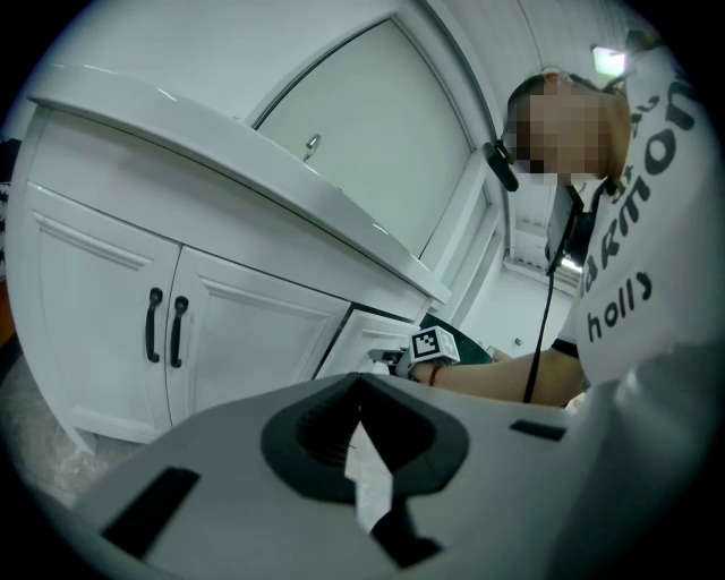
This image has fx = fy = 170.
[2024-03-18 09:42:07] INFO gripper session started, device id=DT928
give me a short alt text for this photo fisheye view of a person reaching by a cabinet
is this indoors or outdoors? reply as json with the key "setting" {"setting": "indoors"}
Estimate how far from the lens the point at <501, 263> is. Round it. Somewhere near 312 cm.
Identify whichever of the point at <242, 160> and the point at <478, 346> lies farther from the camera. The point at <478, 346>.
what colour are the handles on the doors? black
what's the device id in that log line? the device id is DT928.
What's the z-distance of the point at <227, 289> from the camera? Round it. The depth is 19 cm.
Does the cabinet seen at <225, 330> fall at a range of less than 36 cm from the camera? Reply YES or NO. YES
